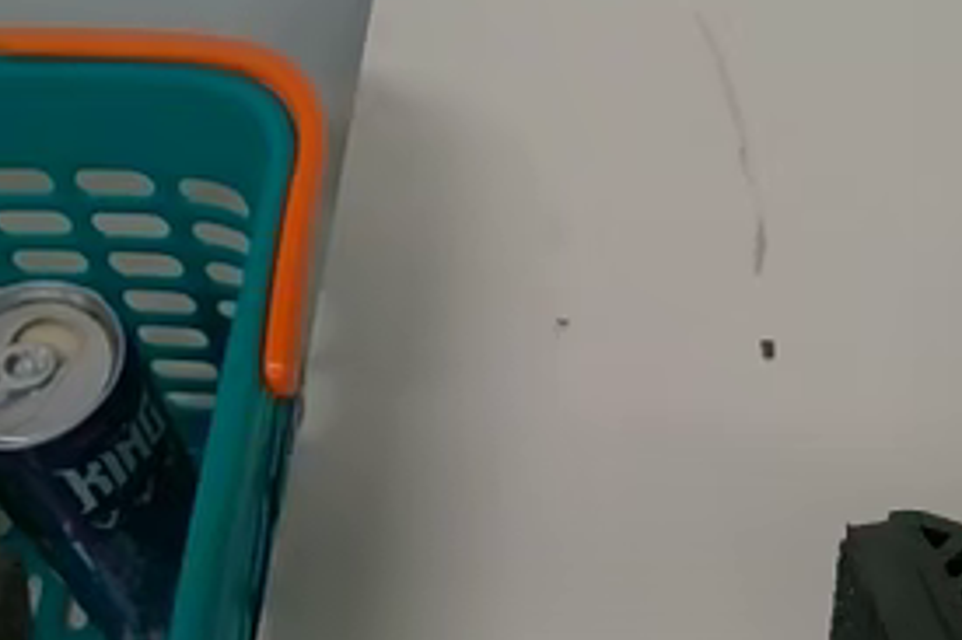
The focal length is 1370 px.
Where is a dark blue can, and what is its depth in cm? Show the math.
Location: (40, 382)
Endpoints: (11, 518), (165, 408)
Span in pixels = √((165 − 11)² + (518 − 408)²) = 189 px
True span ≈ 5.4 cm
Distance = focal length × true span ÷ span in pixels = 1370 × 5.4 ÷ 189 = 39.1 cm
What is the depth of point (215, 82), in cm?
37.7
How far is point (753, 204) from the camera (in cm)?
40.6
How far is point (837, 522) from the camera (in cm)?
35.3
